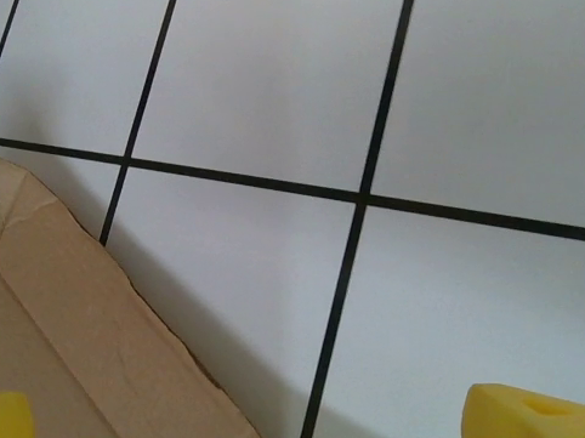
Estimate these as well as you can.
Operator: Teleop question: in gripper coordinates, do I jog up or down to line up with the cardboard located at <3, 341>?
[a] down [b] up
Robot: a
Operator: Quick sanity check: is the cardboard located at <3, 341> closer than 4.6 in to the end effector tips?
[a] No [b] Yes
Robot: a
